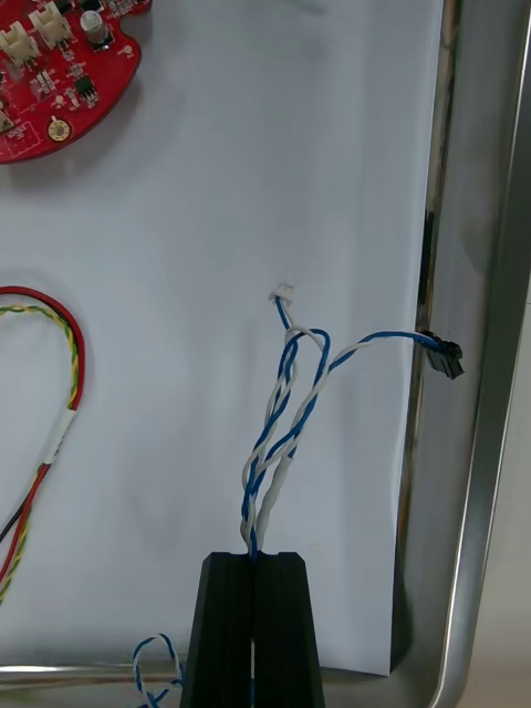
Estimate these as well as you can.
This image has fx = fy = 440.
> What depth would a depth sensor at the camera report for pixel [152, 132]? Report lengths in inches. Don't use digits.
six inches
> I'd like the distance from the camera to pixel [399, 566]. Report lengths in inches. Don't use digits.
seven inches
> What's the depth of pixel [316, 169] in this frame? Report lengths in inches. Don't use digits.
six inches
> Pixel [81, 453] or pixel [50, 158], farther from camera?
pixel [81, 453]
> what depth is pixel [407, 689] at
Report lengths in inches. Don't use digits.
seven inches
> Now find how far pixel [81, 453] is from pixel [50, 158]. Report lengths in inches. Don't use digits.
four inches
